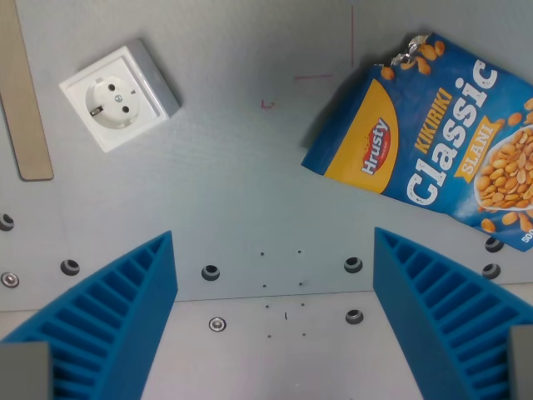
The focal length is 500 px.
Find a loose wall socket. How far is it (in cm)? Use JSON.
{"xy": [118, 97], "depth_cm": 49.0}
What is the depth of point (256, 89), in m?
0.55
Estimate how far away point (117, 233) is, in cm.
62.5
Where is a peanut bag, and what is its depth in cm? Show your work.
Location: (441, 137)
Opposite edges: (416, 206), (476, 57)
Size in the image = √((476 − 416)² + (206 − 57)²) = 161 px
Physical size ≈ 16.3 cm
Distance = focal length × physical size ÷ size in the image = 500 × 16.3 ÷ 161 = 50.6 cm
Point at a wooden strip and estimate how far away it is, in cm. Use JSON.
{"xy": [23, 100], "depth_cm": 55.1}
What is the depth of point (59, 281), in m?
0.66
